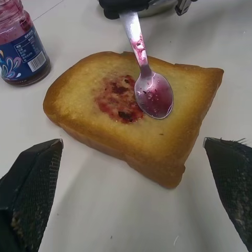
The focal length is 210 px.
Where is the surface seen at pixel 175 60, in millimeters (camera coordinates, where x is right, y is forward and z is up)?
(52, 223, 70)

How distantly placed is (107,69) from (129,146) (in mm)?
91

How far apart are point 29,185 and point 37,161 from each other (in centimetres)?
1.0

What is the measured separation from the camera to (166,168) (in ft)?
0.416

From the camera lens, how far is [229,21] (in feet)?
0.844

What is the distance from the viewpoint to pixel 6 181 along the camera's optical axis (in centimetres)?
6.1

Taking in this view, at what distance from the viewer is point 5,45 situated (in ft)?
0.609

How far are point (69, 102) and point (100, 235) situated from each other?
0.344ft

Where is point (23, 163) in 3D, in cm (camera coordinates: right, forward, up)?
(-3.4, 6.8, -1.3)

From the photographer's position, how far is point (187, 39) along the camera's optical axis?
24.5 centimetres

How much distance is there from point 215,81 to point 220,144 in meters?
0.097

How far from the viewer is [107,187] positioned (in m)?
0.142

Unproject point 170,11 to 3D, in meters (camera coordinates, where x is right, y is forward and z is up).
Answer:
(0.062, 0.292, 0.160)

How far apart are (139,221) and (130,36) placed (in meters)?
0.136

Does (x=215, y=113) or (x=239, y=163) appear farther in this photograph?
(x=215, y=113)

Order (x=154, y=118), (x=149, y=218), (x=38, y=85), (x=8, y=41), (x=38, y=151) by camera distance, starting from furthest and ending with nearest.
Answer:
1. (x=38, y=85)
2. (x=8, y=41)
3. (x=154, y=118)
4. (x=149, y=218)
5. (x=38, y=151)

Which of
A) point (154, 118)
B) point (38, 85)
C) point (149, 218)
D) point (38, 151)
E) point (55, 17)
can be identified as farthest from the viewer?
point (55, 17)

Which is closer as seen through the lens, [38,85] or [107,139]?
[107,139]

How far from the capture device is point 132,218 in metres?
0.128

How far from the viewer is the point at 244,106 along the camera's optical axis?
0.174 m

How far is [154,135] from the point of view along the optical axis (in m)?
0.143

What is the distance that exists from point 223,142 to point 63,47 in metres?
0.242

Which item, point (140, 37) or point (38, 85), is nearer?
point (140, 37)
